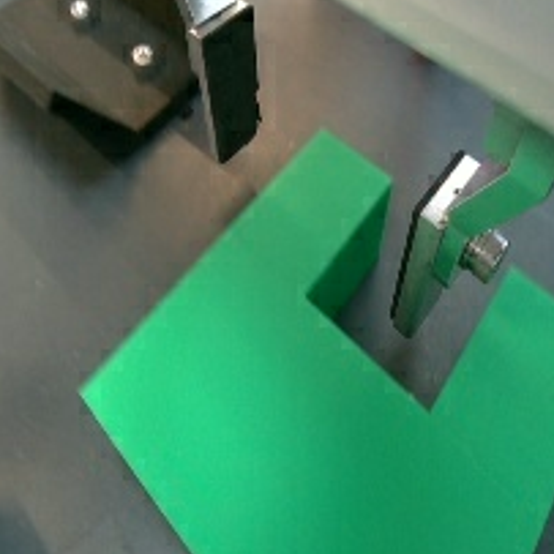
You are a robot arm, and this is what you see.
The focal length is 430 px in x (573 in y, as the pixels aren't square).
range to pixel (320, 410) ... 10.4 cm.
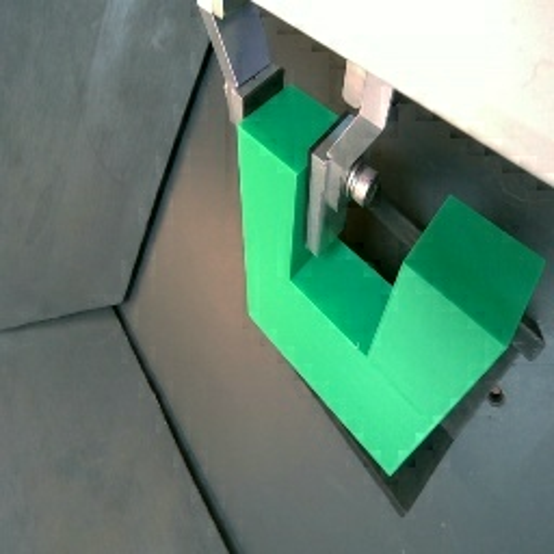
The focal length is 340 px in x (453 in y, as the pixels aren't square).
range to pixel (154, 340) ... 33.2 cm.
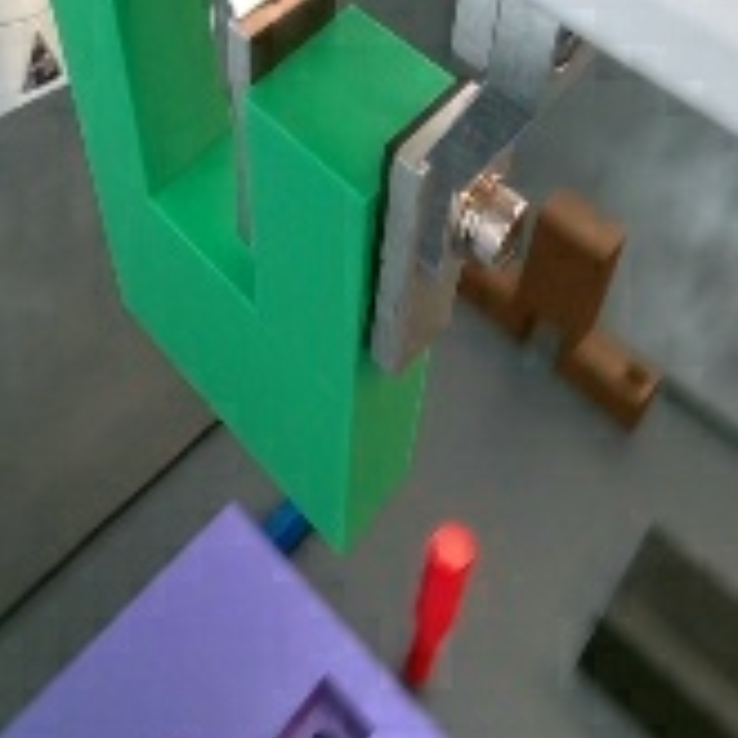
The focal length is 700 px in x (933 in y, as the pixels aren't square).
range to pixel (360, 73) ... 13.3 cm.
